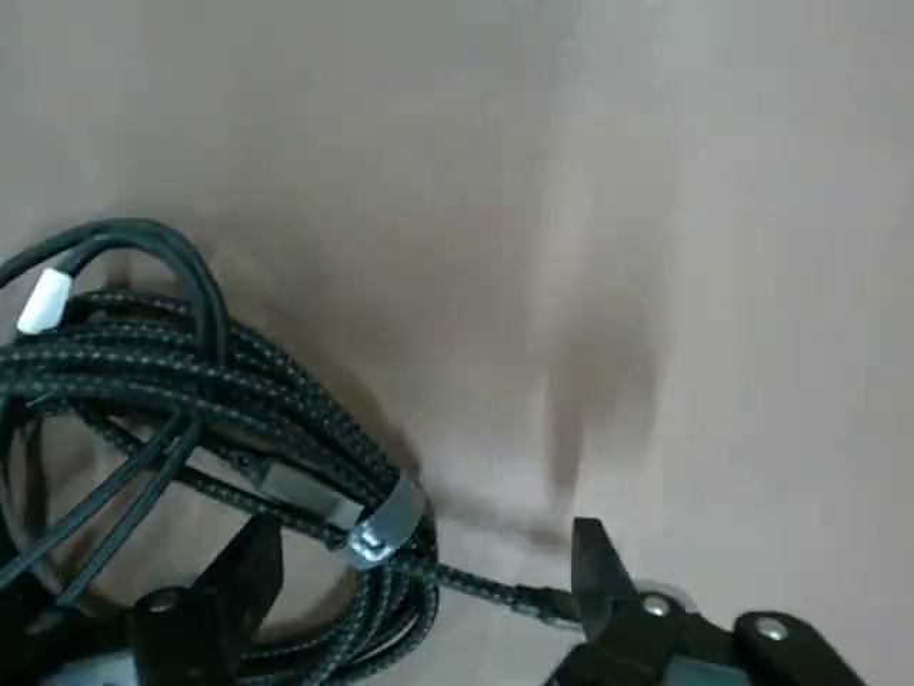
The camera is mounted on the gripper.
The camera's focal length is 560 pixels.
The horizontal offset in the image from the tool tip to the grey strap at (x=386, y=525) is 1.1 centimeters left.
